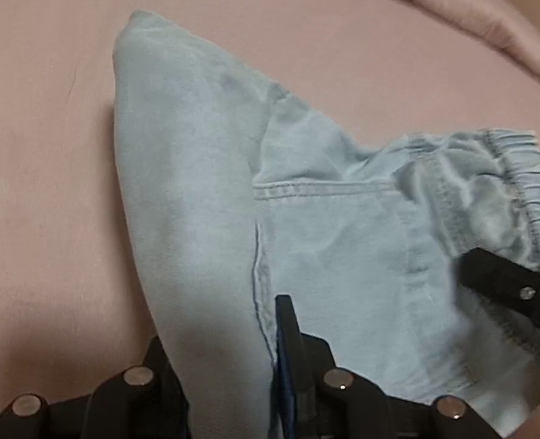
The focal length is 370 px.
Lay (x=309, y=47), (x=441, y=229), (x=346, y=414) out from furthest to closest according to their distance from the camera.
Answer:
(x=309, y=47) → (x=441, y=229) → (x=346, y=414)

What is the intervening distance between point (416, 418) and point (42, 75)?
0.234 meters

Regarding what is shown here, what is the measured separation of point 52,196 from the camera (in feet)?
0.462

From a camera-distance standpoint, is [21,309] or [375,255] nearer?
[21,309]

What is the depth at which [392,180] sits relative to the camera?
0.174 metres

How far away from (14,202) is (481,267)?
203mm

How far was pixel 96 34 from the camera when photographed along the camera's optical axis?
213mm

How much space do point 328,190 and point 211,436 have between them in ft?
0.361

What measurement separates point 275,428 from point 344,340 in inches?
2.18

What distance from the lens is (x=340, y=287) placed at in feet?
0.467

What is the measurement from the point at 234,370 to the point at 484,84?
0.502 m

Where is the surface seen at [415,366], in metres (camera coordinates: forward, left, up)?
(0.138, -0.061, -0.061)

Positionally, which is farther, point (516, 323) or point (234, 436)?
point (516, 323)

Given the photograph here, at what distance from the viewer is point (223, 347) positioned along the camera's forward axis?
9.0 cm

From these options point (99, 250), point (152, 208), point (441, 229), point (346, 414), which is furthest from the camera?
point (441, 229)

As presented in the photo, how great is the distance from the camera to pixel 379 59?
327mm

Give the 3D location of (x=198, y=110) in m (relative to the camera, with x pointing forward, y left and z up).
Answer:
(0.119, 0.024, 0.036)

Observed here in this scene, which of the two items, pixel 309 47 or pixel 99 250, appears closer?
pixel 99 250

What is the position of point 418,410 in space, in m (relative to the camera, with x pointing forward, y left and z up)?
(0.068, -0.033, -0.041)

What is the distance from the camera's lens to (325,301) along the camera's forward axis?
137 mm

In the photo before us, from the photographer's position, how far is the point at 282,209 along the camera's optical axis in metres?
0.146

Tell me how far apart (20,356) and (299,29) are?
0.322m

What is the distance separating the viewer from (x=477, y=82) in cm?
41.3
